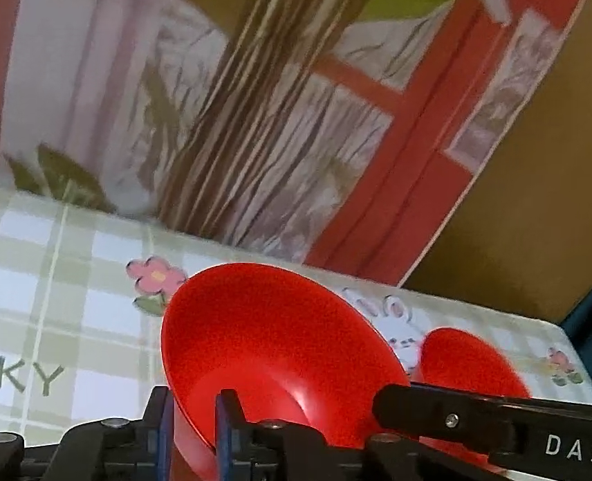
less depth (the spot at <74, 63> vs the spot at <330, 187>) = spot at <74, 63>
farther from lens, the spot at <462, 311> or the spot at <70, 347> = spot at <462, 311>
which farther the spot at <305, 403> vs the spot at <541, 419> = spot at <305, 403>
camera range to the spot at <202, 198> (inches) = 16.8
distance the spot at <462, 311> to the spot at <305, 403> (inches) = 13.0
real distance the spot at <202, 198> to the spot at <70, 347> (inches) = 7.8
